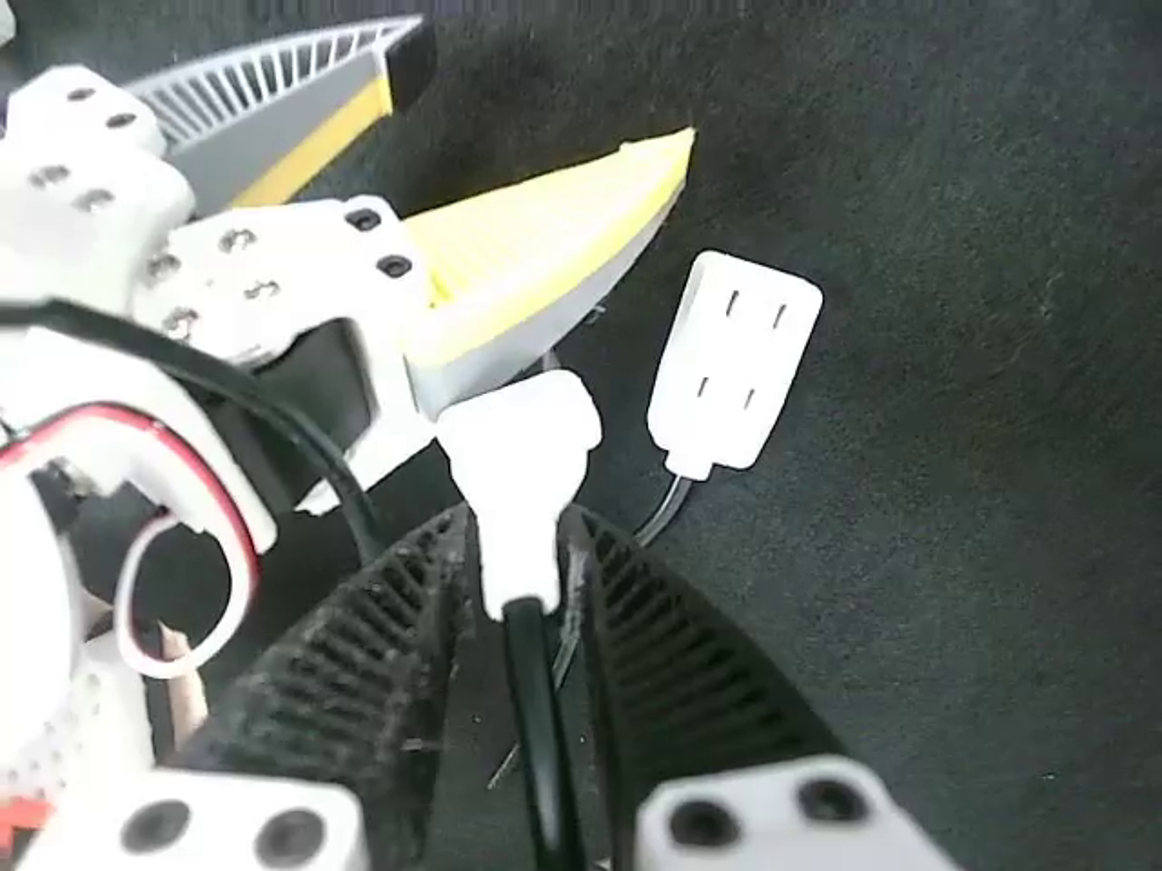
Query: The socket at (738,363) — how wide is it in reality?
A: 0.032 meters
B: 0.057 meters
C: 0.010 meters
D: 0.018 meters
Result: A
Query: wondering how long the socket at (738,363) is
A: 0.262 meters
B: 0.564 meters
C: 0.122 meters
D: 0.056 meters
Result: D
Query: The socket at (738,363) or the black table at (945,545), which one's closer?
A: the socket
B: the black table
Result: A
